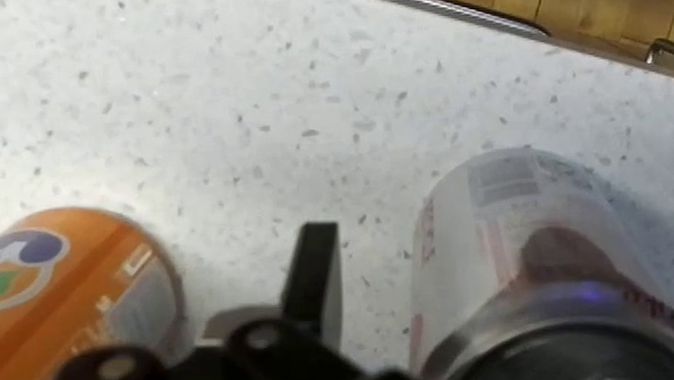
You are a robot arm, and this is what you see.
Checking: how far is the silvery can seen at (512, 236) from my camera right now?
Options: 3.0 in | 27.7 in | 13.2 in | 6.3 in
6.3 in
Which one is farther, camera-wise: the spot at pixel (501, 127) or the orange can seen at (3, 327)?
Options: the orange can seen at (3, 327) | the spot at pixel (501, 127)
the spot at pixel (501, 127)
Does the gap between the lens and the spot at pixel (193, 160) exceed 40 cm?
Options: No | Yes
No
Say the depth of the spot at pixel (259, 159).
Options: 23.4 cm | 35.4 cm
23.4 cm
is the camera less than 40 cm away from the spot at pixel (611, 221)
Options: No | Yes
Yes
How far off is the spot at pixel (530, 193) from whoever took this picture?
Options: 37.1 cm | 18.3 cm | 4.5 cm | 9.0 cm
18.3 cm
